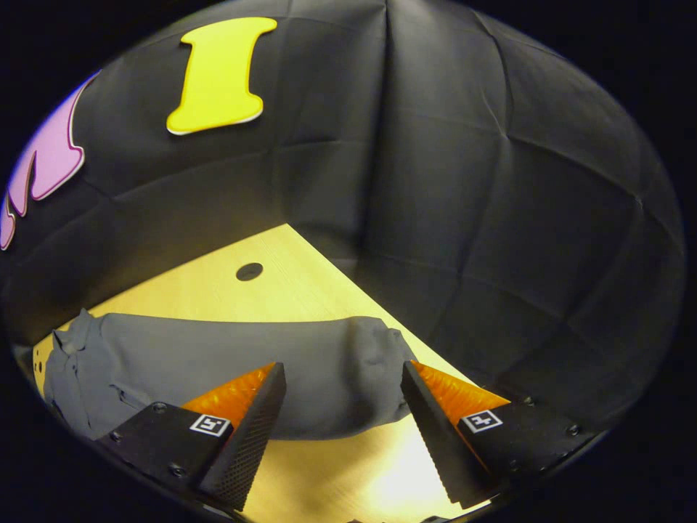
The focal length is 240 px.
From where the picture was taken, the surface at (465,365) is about 65 cm away.
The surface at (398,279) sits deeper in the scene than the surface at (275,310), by 35 cm.
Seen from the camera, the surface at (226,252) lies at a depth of 47 cm.
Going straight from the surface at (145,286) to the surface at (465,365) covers 97 cm.
